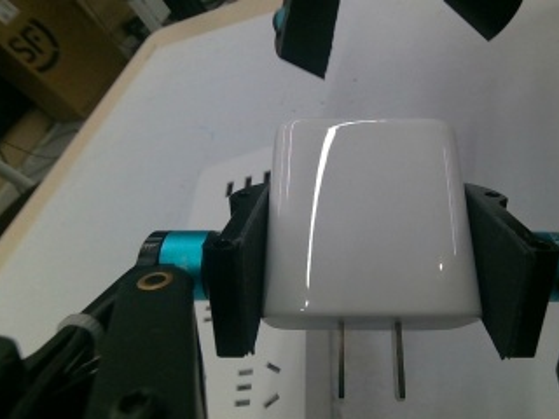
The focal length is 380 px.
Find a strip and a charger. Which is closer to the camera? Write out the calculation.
Strip: pixel (261, 388), depth ≈ 16.7 cm
Charger: pixel (365, 217), depth ≈ 9.2 cm
Comparison: 9.2 < 16.7
Closer: charger
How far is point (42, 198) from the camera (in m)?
0.444
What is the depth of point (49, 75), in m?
2.079
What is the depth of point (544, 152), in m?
0.217
